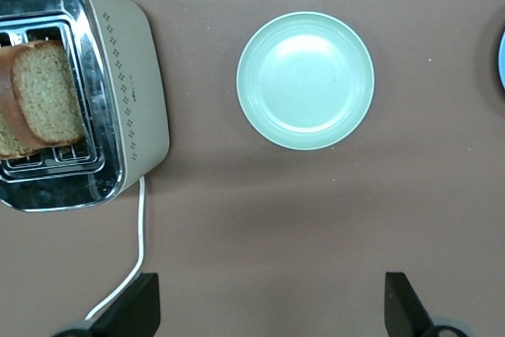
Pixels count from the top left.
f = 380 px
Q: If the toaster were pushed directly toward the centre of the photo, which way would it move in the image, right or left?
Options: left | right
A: right
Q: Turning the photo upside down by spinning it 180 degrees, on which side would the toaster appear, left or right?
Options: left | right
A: right
